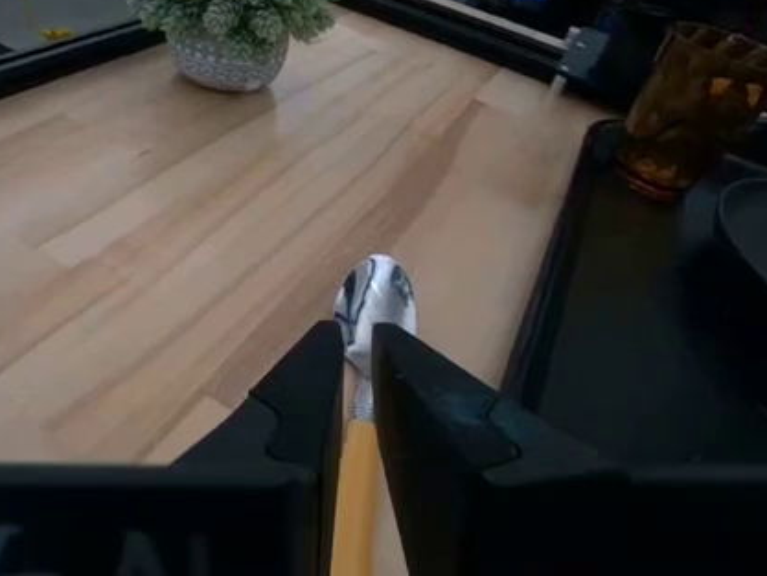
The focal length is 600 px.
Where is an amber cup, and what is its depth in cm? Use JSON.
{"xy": [699, 83], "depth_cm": 41.9}
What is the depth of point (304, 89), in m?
0.511
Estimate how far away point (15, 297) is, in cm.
27.5
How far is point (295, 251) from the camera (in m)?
0.340
